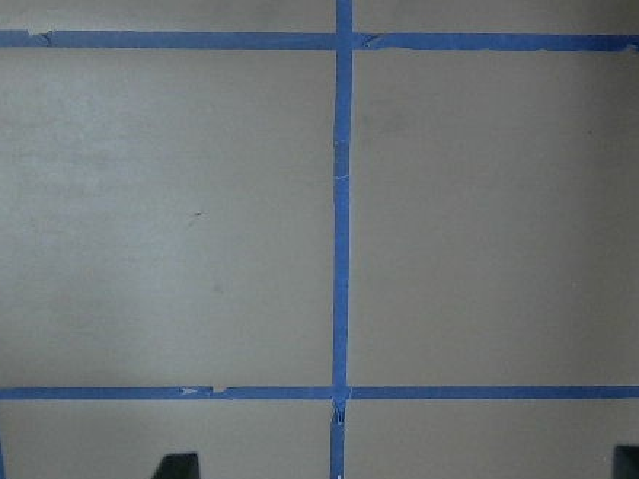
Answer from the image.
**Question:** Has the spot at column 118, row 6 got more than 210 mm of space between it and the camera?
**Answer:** Yes.

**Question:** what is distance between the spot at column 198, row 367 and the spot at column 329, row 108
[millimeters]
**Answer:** Approx. 200 mm.

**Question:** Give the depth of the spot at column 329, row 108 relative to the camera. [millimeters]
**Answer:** Approx. 419 mm.

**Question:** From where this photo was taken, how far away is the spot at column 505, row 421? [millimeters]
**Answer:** Approx. 482 mm.

